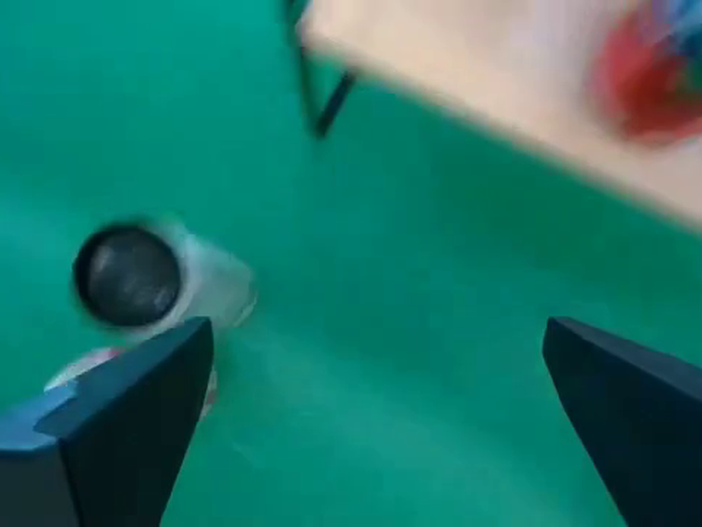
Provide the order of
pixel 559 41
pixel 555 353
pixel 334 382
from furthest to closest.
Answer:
pixel 334 382 → pixel 559 41 → pixel 555 353

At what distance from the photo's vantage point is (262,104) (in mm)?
397

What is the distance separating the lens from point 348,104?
1.288ft

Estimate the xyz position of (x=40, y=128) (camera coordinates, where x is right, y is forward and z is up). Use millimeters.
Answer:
(-263, 397, 114)

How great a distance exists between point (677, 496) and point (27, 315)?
43.8cm

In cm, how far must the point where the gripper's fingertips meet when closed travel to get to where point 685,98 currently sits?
16.8

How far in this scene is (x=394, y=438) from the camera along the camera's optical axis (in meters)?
0.359

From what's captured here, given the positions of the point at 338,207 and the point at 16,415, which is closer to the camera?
the point at 16,415

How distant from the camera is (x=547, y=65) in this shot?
231 millimetres

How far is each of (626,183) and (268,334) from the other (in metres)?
0.261

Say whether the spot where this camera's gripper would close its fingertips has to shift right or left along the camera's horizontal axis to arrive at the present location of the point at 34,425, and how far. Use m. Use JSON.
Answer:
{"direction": "left", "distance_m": 0.051}

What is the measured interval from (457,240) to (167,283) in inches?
8.92

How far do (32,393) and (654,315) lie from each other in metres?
0.489

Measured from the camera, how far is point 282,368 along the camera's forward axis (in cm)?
36.8

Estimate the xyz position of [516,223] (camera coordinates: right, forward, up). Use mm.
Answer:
(130, 372, 31)

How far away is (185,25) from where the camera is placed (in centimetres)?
40.7

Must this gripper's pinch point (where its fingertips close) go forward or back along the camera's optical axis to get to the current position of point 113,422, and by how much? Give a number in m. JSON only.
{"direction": "back", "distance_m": 0.041}

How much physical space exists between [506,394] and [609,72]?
0.769 ft

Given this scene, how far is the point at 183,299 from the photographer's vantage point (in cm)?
22.5

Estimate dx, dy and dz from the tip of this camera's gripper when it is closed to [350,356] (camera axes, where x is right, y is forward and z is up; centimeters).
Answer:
(-1.0, 25.8, -5.3)

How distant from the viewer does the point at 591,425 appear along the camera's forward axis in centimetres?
9.2

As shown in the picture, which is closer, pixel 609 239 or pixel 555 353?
pixel 555 353

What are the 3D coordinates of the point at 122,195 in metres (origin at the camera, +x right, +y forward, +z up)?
(-0.188, 0.387, 0.056)

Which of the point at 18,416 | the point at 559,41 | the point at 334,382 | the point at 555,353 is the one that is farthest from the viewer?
the point at 334,382

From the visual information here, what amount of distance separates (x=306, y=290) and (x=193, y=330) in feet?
0.910

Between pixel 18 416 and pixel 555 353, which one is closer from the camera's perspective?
pixel 18 416

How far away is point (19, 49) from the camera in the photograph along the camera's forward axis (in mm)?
406
